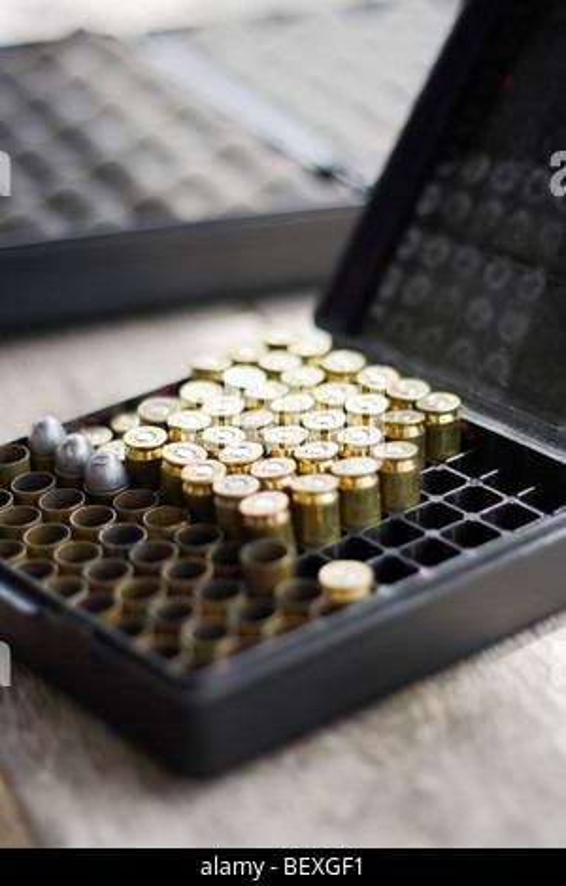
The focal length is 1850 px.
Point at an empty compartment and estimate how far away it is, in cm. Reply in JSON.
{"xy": [512, 517], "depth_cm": 47.8}
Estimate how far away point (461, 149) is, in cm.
56.0
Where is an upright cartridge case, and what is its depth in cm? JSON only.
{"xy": [316, 509], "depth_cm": 46.2}
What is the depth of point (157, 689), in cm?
40.5
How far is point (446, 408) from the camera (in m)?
0.506
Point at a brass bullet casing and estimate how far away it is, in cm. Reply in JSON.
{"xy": [359, 492], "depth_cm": 47.0}
